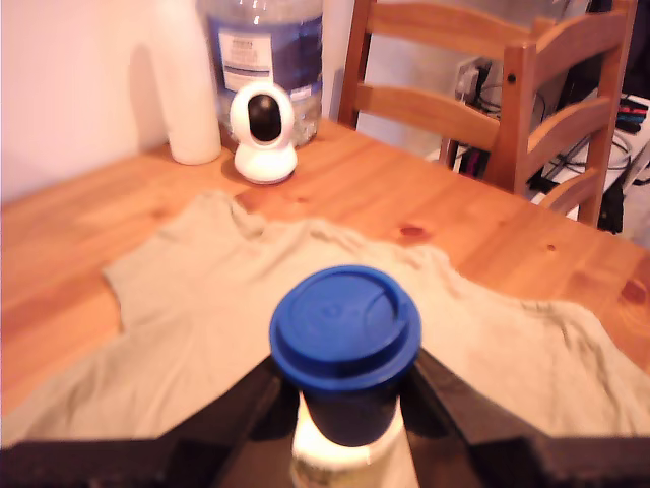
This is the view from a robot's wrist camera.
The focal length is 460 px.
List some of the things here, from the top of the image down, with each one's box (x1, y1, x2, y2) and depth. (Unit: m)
- large plastic water bottle: [200, 0, 323, 145]; 0.558 m
- white bottle: [150, 0, 221, 165]; 0.563 m
- wooden chair: [338, 0, 636, 225]; 0.563 m
- white security camera: [231, 81, 297, 184]; 0.552 m
- beige cloth: [3, 192, 650, 443]; 0.431 m

